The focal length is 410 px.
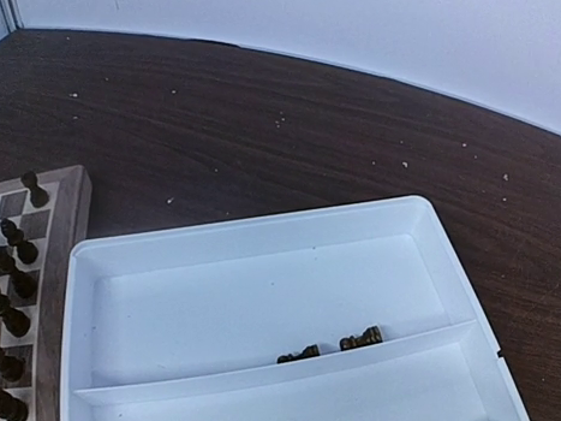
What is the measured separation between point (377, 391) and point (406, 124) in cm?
29.9

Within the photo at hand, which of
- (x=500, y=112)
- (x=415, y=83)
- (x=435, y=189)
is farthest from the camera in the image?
(x=415, y=83)

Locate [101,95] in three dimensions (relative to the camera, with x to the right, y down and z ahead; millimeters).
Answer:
(-227, -145, 469)

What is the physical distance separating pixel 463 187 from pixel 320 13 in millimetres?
303

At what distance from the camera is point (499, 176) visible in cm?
38.4

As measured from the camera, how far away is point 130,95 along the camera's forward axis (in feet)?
1.528

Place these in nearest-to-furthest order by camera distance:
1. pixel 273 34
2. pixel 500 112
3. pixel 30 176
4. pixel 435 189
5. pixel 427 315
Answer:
pixel 427 315 < pixel 30 176 < pixel 435 189 < pixel 500 112 < pixel 273 34

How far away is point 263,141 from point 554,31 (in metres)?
0.379

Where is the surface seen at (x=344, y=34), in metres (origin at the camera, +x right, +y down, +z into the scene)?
(0.081, -0.238, 0.512)

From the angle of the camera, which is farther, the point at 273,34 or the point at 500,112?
the point at 273,34

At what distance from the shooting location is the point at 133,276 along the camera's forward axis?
0.967ft

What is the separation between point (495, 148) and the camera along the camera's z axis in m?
0.416

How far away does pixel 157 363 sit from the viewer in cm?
25.2

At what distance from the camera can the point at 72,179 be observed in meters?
0.337

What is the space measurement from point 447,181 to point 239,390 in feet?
0.898

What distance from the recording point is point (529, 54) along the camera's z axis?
16.66 inches

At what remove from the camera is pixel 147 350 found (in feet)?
0.844

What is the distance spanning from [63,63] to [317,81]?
0.388 m

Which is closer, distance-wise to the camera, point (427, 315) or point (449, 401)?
point (449, 401)

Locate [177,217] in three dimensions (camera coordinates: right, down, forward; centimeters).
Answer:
(-8.8, 0.5, 34.1)

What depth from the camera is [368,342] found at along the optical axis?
0.255m

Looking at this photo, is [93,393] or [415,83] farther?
[415,83]

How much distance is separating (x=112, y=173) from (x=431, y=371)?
329mm
